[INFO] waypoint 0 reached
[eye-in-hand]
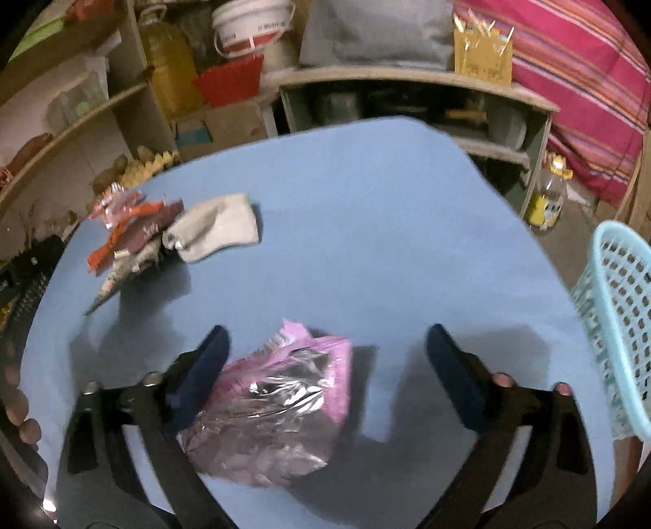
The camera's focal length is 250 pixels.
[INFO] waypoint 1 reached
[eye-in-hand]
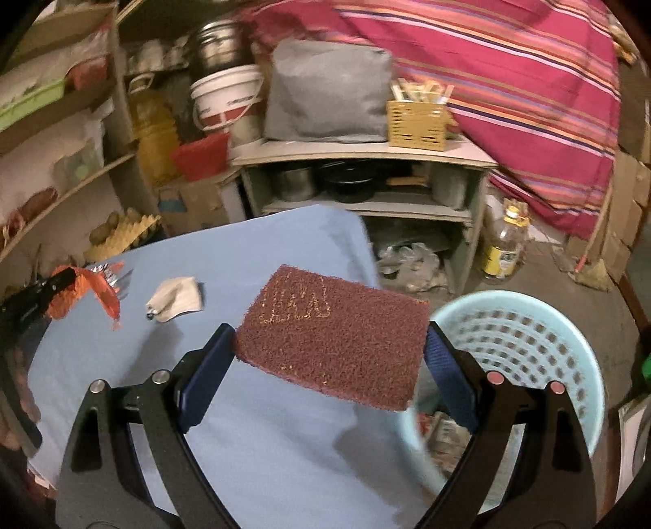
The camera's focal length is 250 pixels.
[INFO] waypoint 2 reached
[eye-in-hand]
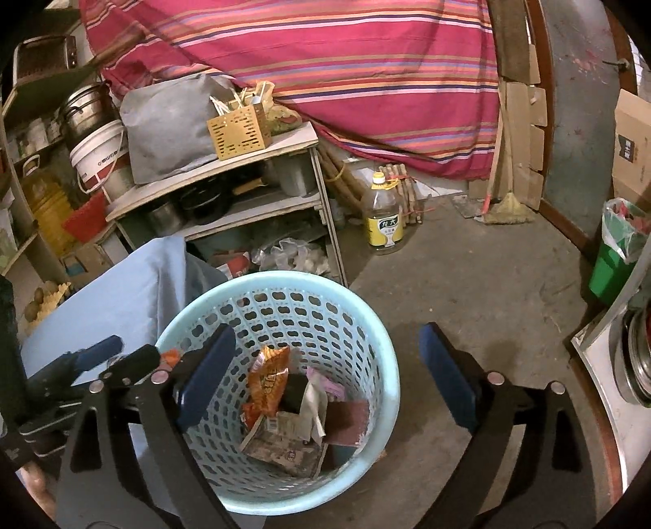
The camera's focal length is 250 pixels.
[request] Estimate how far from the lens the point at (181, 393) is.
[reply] 6.4 centimetres
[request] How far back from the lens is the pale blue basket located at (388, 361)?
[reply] 17.9 centimetres
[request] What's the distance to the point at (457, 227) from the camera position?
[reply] 109.2 centimetres
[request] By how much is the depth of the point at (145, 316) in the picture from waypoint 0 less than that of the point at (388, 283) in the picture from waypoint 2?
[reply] 74.4 centimetres
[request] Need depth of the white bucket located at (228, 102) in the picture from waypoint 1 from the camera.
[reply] 75.4 centimetres
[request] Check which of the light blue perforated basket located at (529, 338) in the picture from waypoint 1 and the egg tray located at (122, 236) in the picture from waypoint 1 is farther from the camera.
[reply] the egg tray
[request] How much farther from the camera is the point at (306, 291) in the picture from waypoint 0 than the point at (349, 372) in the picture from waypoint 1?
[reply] 7.9 centimetres
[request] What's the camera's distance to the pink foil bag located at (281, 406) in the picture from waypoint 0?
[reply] 8.8 centimetres
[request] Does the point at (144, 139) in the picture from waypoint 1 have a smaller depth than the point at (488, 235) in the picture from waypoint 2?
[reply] yep
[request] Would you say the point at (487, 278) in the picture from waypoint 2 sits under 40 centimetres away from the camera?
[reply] nope
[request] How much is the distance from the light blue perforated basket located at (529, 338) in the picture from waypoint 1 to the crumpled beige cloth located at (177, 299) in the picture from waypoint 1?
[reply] 49.2 centimetres
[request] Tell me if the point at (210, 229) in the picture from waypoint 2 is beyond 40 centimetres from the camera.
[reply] yep
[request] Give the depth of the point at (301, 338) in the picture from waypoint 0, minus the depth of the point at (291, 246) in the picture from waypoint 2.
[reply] -80.2 centimetres
